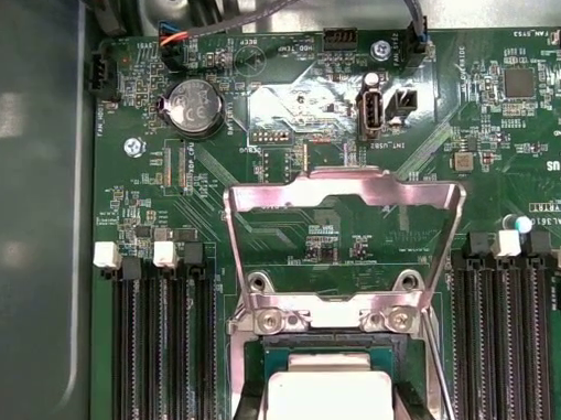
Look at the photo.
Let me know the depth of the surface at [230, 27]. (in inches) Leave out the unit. 6.1
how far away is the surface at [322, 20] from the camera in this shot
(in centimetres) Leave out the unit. 17.9
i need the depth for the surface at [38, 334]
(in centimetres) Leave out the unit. 13.8
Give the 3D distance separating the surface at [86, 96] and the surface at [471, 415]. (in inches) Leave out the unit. 7.2
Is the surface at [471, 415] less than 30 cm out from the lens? Yes.
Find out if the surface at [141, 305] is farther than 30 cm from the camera No.
